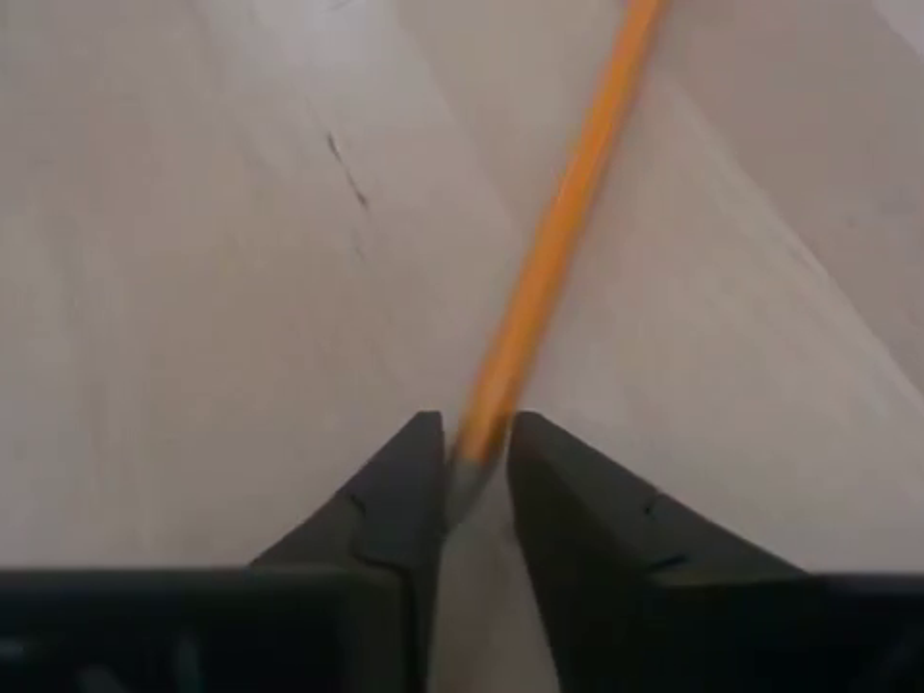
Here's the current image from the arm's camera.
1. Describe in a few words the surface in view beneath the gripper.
A pale, greyish-beige flat surface
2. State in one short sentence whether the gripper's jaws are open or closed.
The gripper's jaws are partly open.
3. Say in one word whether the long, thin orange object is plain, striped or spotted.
Plain
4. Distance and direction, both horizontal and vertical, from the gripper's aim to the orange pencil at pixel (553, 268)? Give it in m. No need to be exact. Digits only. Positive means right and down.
(+0.01, -0.03)
